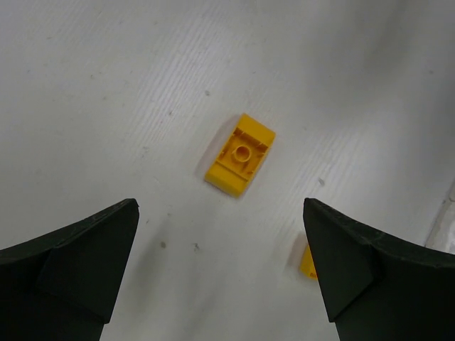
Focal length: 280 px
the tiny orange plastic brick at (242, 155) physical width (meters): 0.03
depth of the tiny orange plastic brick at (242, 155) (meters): 0.22
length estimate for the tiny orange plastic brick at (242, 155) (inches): 2
